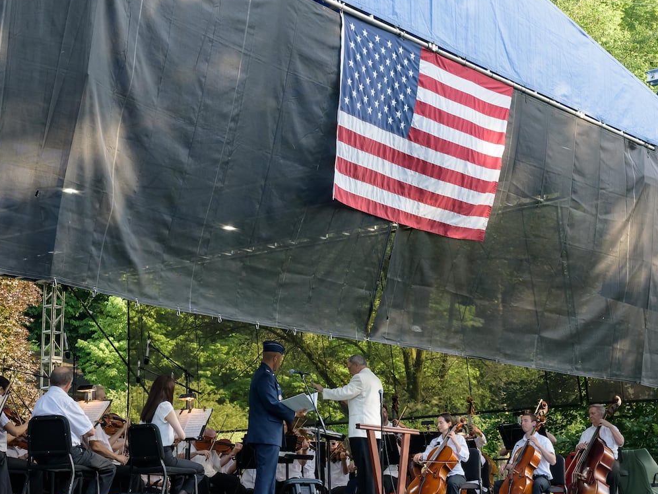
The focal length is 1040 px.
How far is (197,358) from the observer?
54.6 ft

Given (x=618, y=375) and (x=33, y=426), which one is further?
(x=618, y=375)

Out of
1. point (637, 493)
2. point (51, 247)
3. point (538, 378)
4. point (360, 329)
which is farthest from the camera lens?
point (538, 378)

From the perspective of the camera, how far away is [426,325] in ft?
40.4

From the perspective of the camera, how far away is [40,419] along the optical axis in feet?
27.9

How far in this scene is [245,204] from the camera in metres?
10.1

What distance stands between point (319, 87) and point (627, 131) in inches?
265

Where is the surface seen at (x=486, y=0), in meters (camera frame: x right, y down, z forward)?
(2.04, -3.20, 13.45)

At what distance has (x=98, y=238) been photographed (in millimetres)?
8608

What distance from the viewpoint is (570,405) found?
18.3 metres

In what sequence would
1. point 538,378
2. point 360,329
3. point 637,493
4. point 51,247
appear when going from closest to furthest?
point 51,247 → point 360,329 → point 637,493 → point 538,378

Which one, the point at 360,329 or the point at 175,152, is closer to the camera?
the point at 175,152

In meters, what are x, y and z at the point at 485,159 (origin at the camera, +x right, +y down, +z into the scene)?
(1.92, -1.07, 12.77)

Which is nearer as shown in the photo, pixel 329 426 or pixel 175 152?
pixel 175 152

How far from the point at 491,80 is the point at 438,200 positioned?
195 cm

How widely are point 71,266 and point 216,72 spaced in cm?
258

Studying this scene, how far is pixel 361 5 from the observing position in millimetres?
11457

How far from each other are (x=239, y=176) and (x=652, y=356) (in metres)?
8.37

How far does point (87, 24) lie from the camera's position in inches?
335

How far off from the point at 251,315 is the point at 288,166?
5.21 ft

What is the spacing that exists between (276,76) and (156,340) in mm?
6815

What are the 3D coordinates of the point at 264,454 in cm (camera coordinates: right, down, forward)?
(-63, 200, 1010)

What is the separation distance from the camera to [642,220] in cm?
1592
